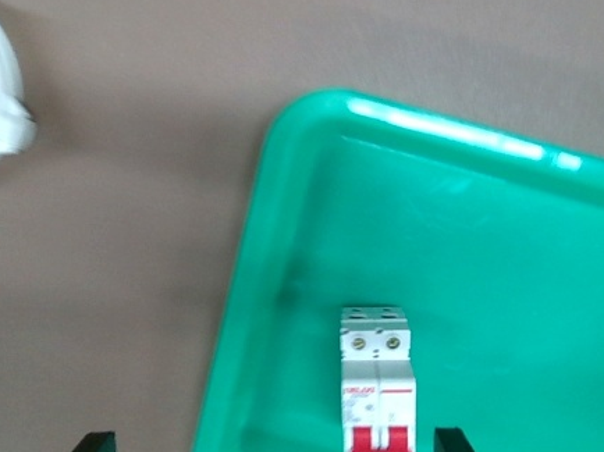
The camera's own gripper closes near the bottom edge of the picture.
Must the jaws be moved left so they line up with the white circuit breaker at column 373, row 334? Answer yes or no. no
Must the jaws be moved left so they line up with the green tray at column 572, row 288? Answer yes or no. no
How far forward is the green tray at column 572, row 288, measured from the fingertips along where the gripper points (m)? 0.142 m
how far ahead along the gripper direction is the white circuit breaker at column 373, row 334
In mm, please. 111 mm
